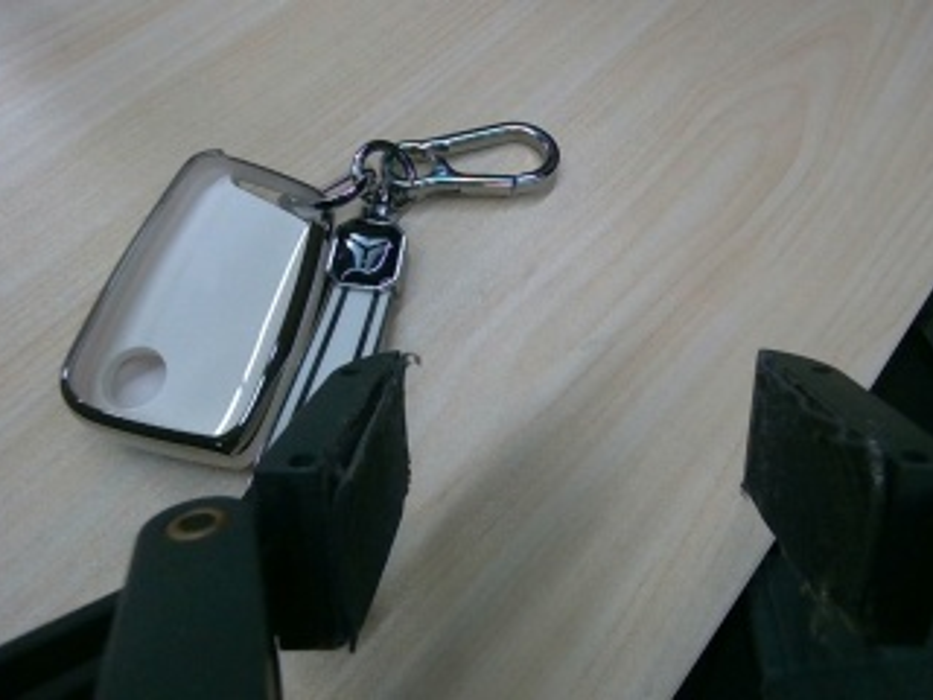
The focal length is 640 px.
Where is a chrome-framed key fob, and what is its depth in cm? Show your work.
Location: (185, 357)
Edge pixels: (144, 446), (270, 173)
Size in the image = sqrt((270 - 144)^2 + (446 - 173)^2) = 301 px
Physical size ≈ 6.5 cm
Depth = focal length * physical size / size in the image = 640 * 6.5 / 301 = 13.8 cm
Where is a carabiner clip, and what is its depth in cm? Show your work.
Location: (441, 182)
Edge pixels: (425, 163), (559, 156)
Size in the image = sqrt((559 - 425)^2 + (163 - 156)^2) = 134 px
Physical size ≈ 3.4 cm
Depth = focal length * physical size / size in the image = 640 * 3.4 / 134 = 16.2 cm
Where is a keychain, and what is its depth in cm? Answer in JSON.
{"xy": [246, 298], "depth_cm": 13.2}
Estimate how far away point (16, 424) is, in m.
0.128
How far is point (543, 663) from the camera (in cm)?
12.1
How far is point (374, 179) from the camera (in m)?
0.151
